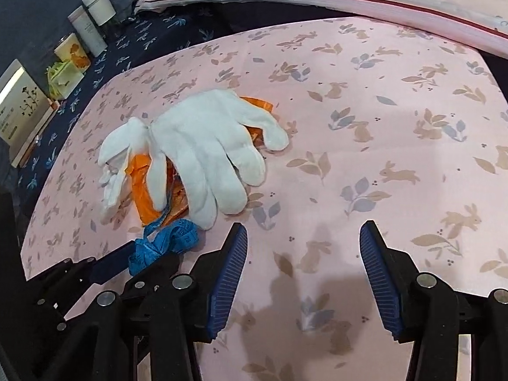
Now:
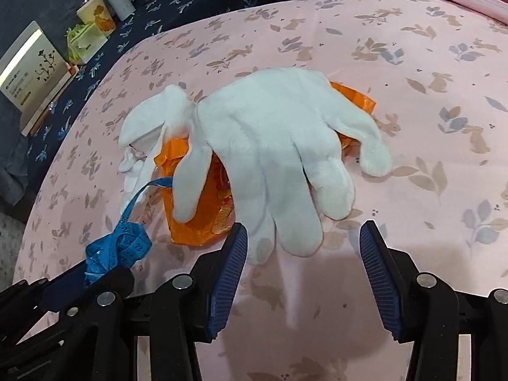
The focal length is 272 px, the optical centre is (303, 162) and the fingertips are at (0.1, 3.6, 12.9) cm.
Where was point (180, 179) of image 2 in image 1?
[151, 181]
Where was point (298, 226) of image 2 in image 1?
[229, 195]
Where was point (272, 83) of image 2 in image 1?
[198, 101]
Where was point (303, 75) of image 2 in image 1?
[218, 93]
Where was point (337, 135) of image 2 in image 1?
[246, 128]
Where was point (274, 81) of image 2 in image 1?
[199, 99]
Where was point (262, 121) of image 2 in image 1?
[194, 128]
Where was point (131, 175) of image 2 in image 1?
[108, 186]
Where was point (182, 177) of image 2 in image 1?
[151, 180]
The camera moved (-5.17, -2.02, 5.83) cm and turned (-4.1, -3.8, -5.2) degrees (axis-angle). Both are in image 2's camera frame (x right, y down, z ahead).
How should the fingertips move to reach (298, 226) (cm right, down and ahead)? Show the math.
In image 1: (229, 195)
Lens distortion: too large to triangulate
Depth: about 14.5 cm
Right of the camera = (x - centre x) * depth / focal length = (298 - 303) * 14.5 / 272 = -0.3 cm
Down from the camera = (y - centre y) * depth / focal length = (226 - 162) * 14.5 / 272 = 3.4 cm
From the fingertips = (right, down, depth) - fingertips = (-0.3, 3.4, 14.5) - (0.1, 3.6, 12.9) = (-0.4, -0.2, 1.6) cm
Would closing now pinch that exact spot? no
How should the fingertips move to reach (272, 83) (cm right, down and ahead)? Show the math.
In image 1: (198, 101)
Lens distortion: too large to triangulate
Depth: about 15.2 cm
Right of the camera = (x - centre x) * depth / focal length = (272 - 303) * 15.2 / 272 = -1.7 cm
Down from the camera = (y - centre y) * depth / focal length = (83 - 162) * 15.2 / 272 = -4.4 cm
From the fingertips = (right, down, depth) - fingertips = (-1.7, -4.4, 15.2) - (0.1, 3.6, 12.9) = (-1.8, -8.0, 2.3) cm
Would closing now pinch that exact spot? no
